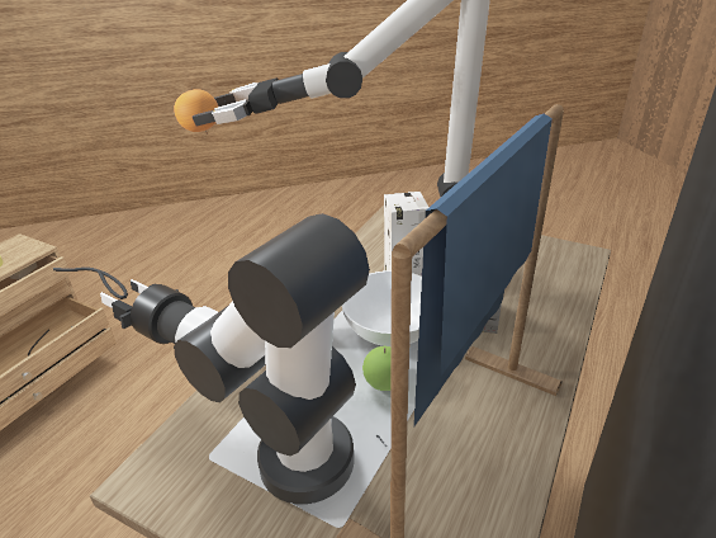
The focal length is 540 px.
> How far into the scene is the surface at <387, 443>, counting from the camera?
81.4cm
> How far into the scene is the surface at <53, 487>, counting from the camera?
173.2cm
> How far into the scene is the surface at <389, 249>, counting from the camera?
106.6cm
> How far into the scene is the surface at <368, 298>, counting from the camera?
106.2cm
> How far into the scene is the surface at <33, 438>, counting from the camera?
189.5cm
